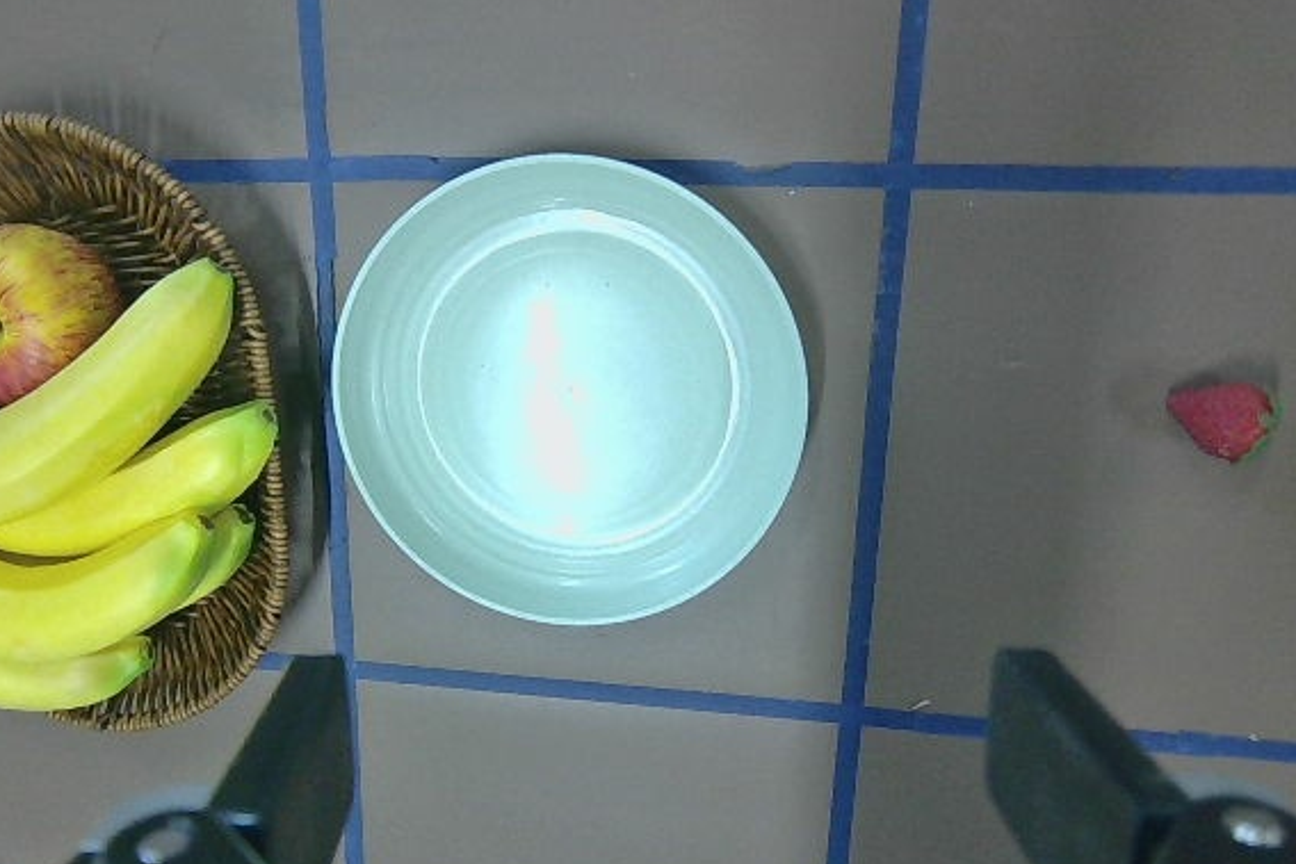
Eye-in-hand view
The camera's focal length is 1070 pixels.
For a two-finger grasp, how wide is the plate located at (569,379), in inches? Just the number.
8
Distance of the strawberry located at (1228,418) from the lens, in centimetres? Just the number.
40
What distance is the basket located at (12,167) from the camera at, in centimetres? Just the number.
45
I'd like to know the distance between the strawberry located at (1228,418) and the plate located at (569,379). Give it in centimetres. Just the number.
25
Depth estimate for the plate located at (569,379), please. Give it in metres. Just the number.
0.45
